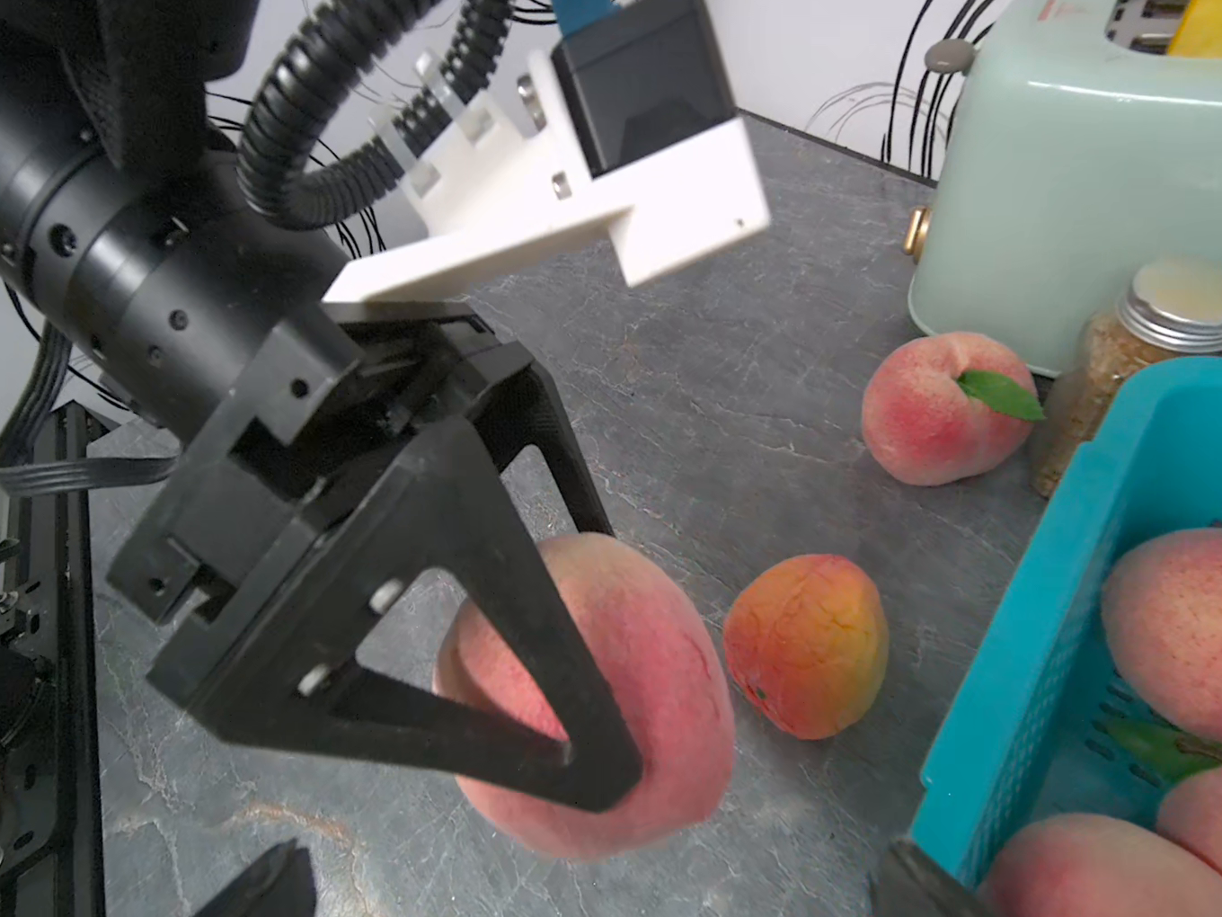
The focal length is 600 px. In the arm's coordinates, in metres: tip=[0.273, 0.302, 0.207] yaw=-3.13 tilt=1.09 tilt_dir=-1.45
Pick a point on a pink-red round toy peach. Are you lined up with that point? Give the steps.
Pink-red round toy peach: at (643, 677)
Going straight down, the gripper lands at: (695, 883)
Offset right in the picture ≈ 0.005 m, after correcting for the viewing angle (in raw pixels, the point is left of the landing spot)
Offset up in the picture ≈ 0.027 m
Picture right, in the arm's axes = (cos(yaw), sin(yaw)) = (cos(-3.13), sin(-3.13)) = (-1.000, -0.012)
Picture up, in the arm's axes = (-sin(yaw), cos(yaw)) = (0.012, -1.000)
Move = offset right · picture right + offset up · picture up = 0.005 · (-1.000, -0.012) + 0.027 · (0.012, -1.000) = (-0.005, -0.027) m
Target = tip + move = (0.273, 0.302) + (-0.005, -0.027) = (0.268, 0.275) m
Length of the move = √((-0.005)² + (-0.027)²) = 0.027 m
Lined up (within 0.02 m)? 0.027 ≥ 0.02, so no
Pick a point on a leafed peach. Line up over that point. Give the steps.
Leafed peach: at (944, 415)
Going straight down, the gripper lands at: (695, 883)
Offset right in the picture ≈ 0.141 m
Offset up in the picture ≈ 0.176 m
Picture right, in the arm's axes = (cos(yaw), sin(yaw)) = (cos(-3.13), sin(-3.13)) = (-1.000, -0.012)
Picture up, in the arm's axes = (-sin(yaw), cos(yaw)) = (0.012, -1.000)
Move = offset right · picture right + offset up · picture up = 0.141 · (-1.000, -0.012) + 0.176 · (0.012, -1.000) = (-0.139, -0.178) m
Target = tip + move = (0.273, 0.302) + (-0.139, -0.178) = (0.134, 0.124) m
Length of the move = √((-0.139)² + (-0.178)²) = 0.226 m
Lined up already (within 0.02 m)? 0.226 ≥ 0.02, so no
